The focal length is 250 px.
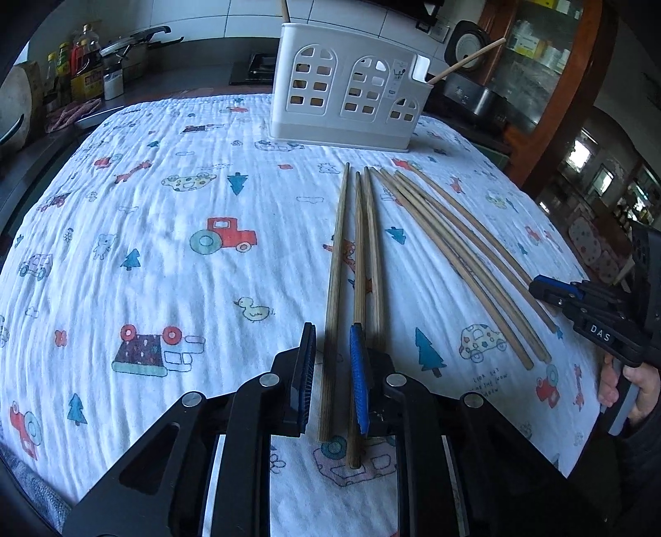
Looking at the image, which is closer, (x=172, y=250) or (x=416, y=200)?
(x=172, y=250)

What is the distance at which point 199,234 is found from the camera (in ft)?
0.511

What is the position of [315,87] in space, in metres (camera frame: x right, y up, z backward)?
(-0.019, 0.192, -0.223)

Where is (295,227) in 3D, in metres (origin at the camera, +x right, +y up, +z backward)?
(-0.027, 0.028, -0.179)

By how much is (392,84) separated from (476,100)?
0.863 meters

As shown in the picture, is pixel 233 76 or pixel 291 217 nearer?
pixel 291 217

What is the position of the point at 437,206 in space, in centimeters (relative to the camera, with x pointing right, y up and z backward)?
(10.5, 6.1, -23.8)

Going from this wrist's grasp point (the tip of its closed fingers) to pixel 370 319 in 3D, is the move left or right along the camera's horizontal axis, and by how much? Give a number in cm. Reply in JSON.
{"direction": "right", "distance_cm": 2.2}

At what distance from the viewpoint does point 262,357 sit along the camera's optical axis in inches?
4.65

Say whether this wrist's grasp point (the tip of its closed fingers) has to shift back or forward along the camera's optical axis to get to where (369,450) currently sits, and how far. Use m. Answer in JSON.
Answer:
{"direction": "back", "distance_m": 0.031}

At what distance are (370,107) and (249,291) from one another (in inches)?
9.76

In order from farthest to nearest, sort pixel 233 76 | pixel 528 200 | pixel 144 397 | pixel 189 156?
pixel 233 76, pixel 528 200, pixel 189 156, pixel 144 397

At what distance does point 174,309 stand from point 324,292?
0.290 feet

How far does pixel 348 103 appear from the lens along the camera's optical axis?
0.804 feet

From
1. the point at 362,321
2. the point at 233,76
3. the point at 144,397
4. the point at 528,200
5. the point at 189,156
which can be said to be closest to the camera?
the point at 144,397

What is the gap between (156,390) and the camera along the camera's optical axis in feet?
0.301

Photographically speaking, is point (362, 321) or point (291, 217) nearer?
point (362, 321)

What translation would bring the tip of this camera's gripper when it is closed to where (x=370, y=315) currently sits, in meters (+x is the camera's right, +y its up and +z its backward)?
(0.022, 0.006, -0.018)

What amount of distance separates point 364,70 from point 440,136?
316mm

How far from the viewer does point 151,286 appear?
0.406ft

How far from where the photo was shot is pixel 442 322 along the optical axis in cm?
15.5

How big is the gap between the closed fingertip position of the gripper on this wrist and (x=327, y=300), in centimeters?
2.4

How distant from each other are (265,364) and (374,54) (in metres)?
0.295

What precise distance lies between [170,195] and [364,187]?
17.3 cm

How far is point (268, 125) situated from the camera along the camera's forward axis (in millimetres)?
290

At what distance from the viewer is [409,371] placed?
13.0 cm

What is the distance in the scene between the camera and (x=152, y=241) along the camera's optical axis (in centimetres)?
14.3
